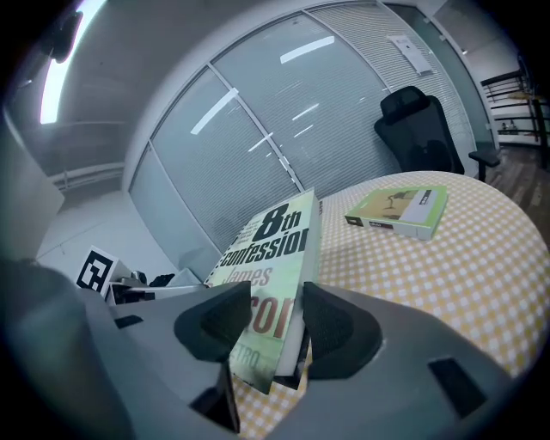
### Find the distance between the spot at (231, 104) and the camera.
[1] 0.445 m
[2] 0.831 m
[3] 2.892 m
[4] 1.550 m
[2] 0.831 m

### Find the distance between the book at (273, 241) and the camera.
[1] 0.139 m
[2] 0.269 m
[1] 0.139 m

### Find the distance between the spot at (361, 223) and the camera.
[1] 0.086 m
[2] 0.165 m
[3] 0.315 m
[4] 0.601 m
[3] 0.315 m

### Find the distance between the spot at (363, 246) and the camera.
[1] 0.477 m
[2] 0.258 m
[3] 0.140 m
[2] 0.258 m

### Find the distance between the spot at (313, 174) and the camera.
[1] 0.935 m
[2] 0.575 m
[1] 0.935 m

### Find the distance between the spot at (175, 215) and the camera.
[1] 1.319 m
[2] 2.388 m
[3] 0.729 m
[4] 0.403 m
[1] 1.319 m

